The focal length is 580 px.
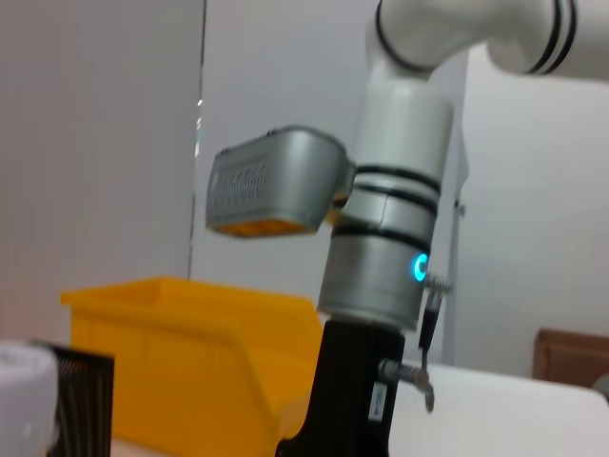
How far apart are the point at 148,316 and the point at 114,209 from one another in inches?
12.06

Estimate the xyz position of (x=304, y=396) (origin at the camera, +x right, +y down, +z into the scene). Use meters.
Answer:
(0.005, 0.138, 0.485)

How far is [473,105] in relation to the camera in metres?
2.382

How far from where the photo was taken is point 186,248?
3.013ft

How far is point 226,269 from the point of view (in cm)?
92.3

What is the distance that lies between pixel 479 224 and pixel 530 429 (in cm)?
192.5

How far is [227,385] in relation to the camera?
0.448 metres

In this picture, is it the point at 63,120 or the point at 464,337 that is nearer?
the point at 63,120

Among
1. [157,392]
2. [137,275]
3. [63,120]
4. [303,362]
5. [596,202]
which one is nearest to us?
[157,392]

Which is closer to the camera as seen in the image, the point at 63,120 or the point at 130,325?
the point at 130,325

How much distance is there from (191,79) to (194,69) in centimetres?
1.8

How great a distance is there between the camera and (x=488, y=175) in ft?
7.850

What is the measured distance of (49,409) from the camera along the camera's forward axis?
13.8 cm

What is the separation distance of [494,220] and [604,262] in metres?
0.445

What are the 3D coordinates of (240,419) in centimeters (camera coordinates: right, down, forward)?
(-4.4, 14.5, 44.8)

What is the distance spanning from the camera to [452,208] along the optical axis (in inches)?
32.82

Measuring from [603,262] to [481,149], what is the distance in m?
0.655

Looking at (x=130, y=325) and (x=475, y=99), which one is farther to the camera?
(x=475, y=99)

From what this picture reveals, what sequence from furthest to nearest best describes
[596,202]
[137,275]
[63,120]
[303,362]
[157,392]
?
[596,202] → [137,275] → [63,120] → [303,362] → [157,392]

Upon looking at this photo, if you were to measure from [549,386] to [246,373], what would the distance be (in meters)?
0.465

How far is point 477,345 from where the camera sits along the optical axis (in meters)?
2.467

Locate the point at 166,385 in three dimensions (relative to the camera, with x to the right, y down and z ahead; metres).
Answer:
(-0.107, 0.126, 0.476)

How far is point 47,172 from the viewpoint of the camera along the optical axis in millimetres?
632
